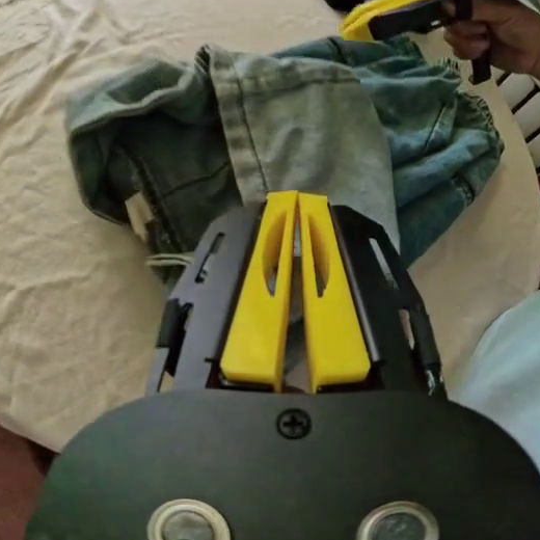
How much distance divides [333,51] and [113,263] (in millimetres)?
432

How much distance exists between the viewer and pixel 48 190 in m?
0.269

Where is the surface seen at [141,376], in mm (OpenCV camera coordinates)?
(-119, 103, 257)

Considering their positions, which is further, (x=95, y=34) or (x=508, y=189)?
(x=508, y=189)

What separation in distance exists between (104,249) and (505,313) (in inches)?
21.13

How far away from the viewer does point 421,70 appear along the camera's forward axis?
41.7 centimetres

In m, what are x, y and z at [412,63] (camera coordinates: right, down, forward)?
(0.287, -0.402, 0.437)

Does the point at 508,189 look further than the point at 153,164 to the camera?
Yes

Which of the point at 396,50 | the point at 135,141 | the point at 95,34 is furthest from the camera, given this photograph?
the point at 396,50

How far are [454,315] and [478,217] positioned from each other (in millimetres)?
198

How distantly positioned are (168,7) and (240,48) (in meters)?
0.184

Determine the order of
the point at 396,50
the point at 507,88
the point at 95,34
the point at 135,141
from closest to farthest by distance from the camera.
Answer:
the point at 135,141, the point at 95,34, the point at 396,50, the point at 507,88

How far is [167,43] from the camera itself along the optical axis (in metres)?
0.357

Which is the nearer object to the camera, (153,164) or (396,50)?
(153,164)

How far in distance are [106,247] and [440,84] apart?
1.889 ft

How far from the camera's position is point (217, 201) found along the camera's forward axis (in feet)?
0.872

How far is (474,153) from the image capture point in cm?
37.7

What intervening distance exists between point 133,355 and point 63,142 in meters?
0.260

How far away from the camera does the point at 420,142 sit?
1.137 ft

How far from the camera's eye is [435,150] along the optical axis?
36.8 centimetres

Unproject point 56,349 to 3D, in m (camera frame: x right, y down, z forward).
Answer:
(-0.204, 0.087, 0.241)

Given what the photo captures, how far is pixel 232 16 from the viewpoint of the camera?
411mm

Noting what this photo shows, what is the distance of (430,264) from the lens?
1.195 ft
